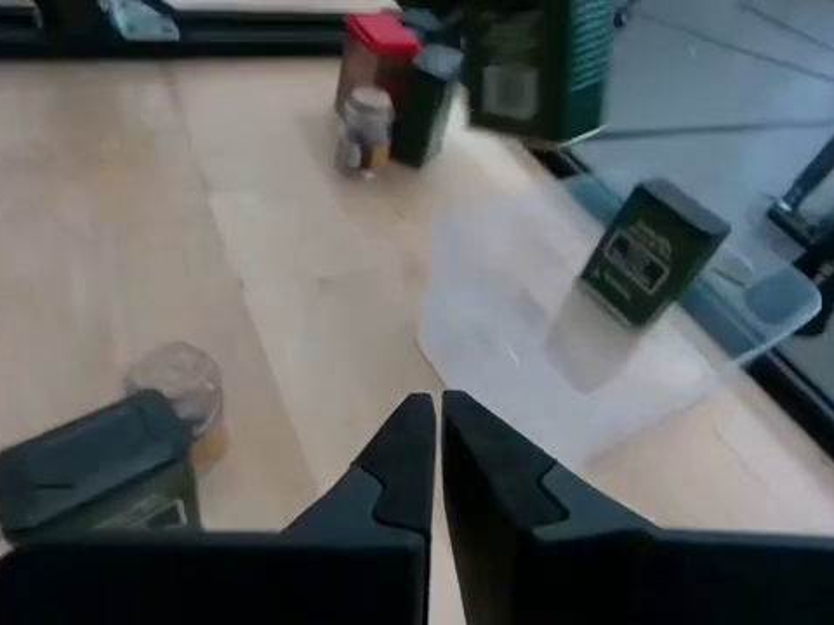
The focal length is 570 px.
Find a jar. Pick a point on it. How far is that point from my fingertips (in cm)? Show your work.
Where the fingertips would meet: at (435, 410), depth ≈ 10.9 cm
Jar: at (367, 111), depth ≈ 42.0 cm
Forward = object depth - fingertip depth = 42.0 - 10.9 = 31.1 cm
Right of the fingertips ≈ -2.0 cm
Down from the fingertips ≈ -17.0 cm
Straight-line distance = sqrt(forward^2 + right^2 + down^2) = sqrt(31.1^2 + (-2.0)^2 + (-17.0)^2) = 35.5 cm
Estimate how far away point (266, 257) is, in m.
0.37
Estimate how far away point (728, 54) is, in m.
3.62
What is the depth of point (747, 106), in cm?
305.8
